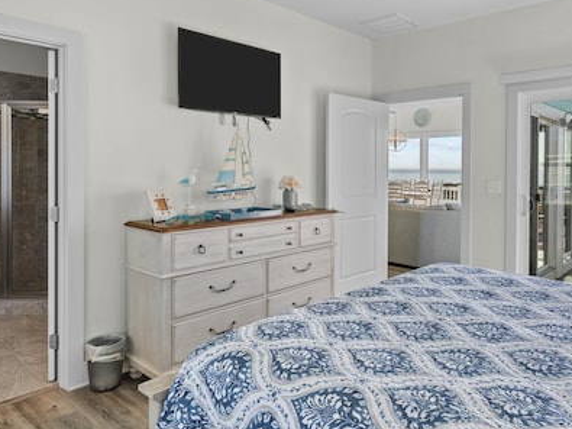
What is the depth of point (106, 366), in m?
2.568
